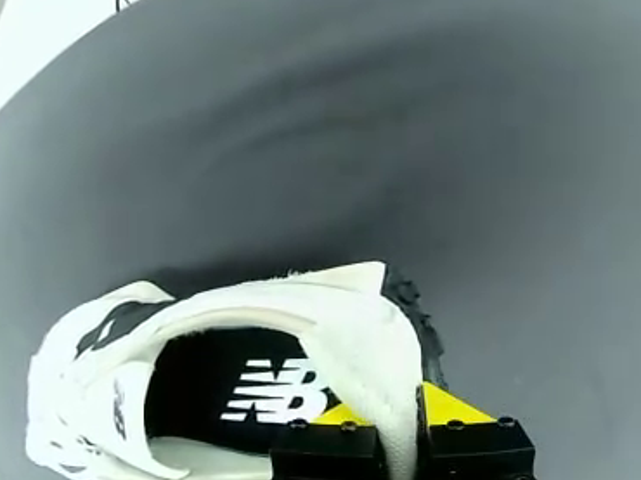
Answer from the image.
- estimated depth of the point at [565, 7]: 19.0cm
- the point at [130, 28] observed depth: 26.6cm
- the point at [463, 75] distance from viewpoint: 20.9cm
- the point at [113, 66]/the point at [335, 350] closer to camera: the point at [335, 350]
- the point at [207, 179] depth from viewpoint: 24.8cm
